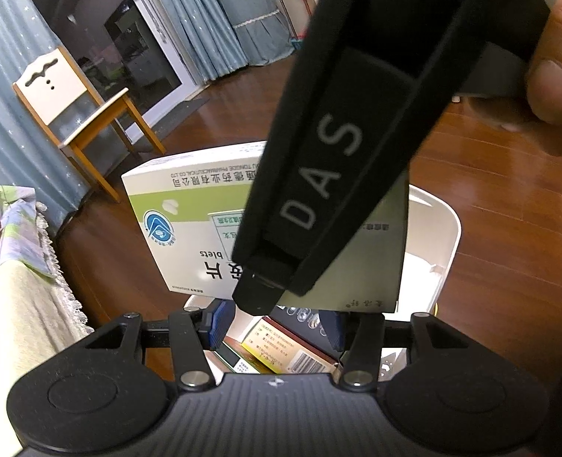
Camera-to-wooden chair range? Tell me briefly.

The depth is 1183 mm.

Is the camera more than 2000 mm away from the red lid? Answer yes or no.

I don't see a red lid.

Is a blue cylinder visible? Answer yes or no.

no

